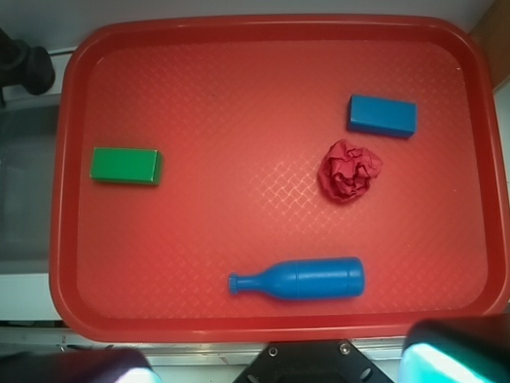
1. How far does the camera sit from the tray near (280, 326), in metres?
0.271 m, roughly.
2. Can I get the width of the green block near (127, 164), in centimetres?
Roughly 3.1 cm.
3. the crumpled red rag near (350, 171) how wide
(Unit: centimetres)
Looks like 4.7 cm.
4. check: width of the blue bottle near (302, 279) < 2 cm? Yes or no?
No
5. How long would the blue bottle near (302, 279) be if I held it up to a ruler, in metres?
My estimate is 0.111 m.
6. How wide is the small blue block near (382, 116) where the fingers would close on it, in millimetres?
Approximately 31 mm.
